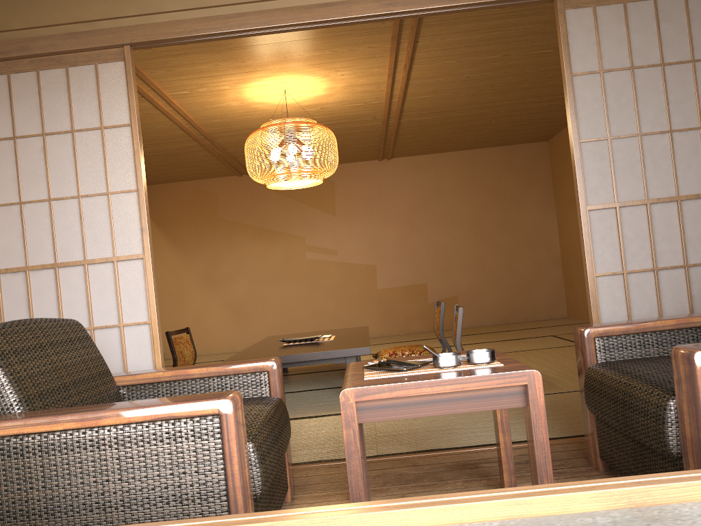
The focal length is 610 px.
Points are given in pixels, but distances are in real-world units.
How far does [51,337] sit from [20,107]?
2454mm

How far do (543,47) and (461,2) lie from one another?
2.53 meters

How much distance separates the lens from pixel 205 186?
28.5ft

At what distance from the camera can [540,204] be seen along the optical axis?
28.0ft

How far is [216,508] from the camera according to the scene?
4.90ft

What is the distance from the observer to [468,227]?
8.56m

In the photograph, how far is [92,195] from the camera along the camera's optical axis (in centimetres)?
271

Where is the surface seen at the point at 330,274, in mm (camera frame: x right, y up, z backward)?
(-277, 12, -8605)

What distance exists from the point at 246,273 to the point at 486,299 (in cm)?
342

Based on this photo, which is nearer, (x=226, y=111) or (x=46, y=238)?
(x=46, y=238)

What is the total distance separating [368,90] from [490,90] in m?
1.26

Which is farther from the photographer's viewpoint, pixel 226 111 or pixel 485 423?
pixel 226 111

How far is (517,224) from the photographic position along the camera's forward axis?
8.55 m

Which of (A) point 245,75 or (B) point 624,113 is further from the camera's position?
(A) point 245,75

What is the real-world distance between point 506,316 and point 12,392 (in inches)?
298

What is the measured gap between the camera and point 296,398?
437 cm

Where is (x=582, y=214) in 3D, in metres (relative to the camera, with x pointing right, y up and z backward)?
(1.01, 0.27, -2.64)

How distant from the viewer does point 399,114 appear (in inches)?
248

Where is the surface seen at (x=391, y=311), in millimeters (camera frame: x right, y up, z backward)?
(585, -520, -8573)

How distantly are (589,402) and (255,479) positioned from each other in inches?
48.3

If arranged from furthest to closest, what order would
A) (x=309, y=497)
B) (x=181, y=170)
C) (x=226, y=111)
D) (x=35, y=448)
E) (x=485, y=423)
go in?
(x=181, y=170)
(x=226, y=111)
(x=485, y=423)
(x=309, y=497)
(x=35, y=448)

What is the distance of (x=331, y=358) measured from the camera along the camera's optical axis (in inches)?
163

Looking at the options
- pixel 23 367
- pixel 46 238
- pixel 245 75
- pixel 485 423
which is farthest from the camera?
pixel 245 75
